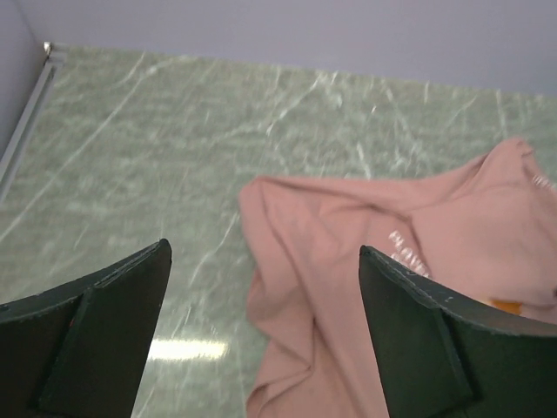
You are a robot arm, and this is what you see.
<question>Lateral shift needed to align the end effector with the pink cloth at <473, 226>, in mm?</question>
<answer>right 282</answer>
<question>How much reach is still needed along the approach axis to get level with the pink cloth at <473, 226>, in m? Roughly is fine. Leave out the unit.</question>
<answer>0.21</answer>
